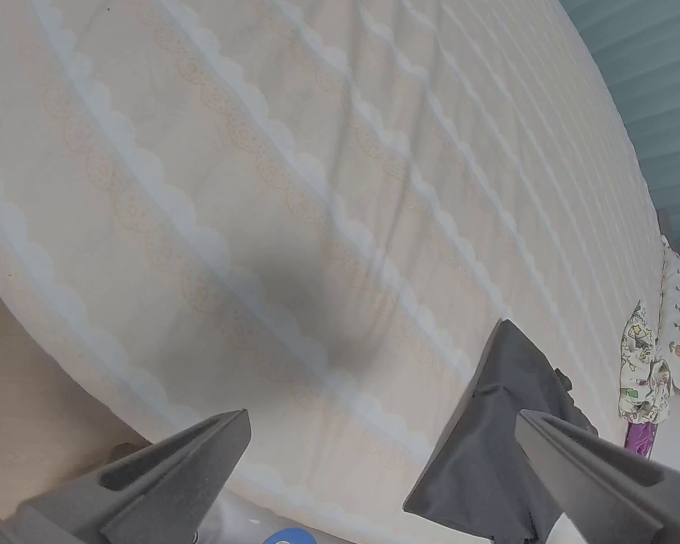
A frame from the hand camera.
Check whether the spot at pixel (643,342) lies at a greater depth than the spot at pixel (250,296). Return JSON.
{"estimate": true}
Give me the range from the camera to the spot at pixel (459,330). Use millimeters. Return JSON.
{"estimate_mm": 225}
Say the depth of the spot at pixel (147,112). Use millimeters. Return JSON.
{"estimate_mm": 139}
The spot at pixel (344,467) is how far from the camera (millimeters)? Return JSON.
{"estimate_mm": 172}
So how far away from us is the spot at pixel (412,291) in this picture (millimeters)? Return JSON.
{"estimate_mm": 207}
